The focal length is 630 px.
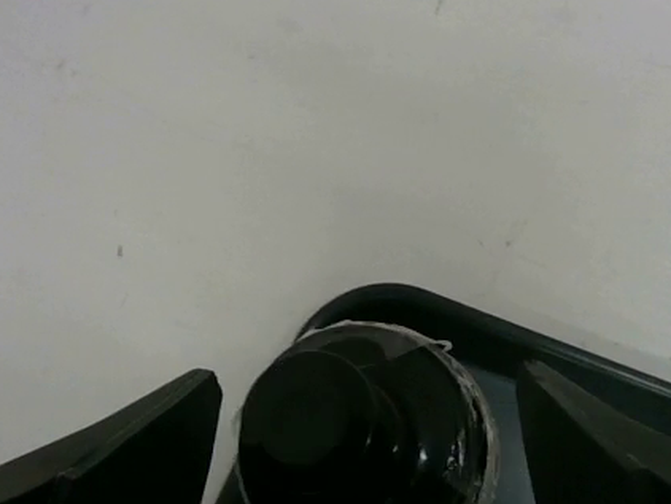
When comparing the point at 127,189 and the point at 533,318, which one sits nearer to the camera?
the point at 533,318

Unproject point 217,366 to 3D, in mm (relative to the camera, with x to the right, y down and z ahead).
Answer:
(-49, 48, 263)

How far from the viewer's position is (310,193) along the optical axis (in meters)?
0.288

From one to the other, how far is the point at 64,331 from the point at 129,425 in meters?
0.197

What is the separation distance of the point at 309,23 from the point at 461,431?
25.3 cm

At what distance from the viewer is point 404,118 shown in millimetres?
295

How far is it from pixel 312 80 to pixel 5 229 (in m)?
0.164

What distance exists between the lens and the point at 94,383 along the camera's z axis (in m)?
0.271

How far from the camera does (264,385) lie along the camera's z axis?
112mm

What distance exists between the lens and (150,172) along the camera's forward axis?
310 millimetres

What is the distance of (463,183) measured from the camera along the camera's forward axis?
0.905ft

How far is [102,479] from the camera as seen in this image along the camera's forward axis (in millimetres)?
91

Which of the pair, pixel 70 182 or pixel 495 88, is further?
pixel 70 182

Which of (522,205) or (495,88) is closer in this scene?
(522,205)

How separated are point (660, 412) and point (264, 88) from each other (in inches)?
9.02

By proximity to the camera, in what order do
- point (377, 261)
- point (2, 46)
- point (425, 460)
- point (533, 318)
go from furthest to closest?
1. point (2, 46)
2. point (377, 261)
3. point (533, 318)
4. point (425, 460)

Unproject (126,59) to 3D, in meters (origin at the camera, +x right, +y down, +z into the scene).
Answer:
(-0.108, -0.099, 0.341)

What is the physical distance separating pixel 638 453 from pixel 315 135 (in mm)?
237

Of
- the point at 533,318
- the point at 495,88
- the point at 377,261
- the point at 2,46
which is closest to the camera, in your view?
the point at 533,318

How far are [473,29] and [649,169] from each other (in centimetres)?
11.0

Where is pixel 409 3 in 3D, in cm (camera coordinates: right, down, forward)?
(3.8, -12.4, 32.2)

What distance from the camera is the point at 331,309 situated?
239mm

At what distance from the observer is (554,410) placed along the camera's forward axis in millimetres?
112
